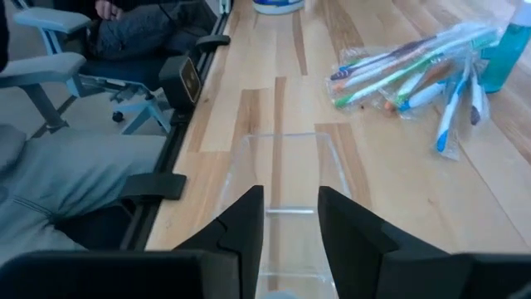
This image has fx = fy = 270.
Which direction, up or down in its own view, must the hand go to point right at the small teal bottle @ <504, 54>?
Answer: up
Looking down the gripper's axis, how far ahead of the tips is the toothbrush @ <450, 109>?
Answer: 16.9 centimeters
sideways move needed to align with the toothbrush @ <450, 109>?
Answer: 17.4 centimeters to the right
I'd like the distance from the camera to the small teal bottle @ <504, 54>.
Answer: 27.4 centimeters
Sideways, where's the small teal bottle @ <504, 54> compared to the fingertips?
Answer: 23.3 centimeters to the right
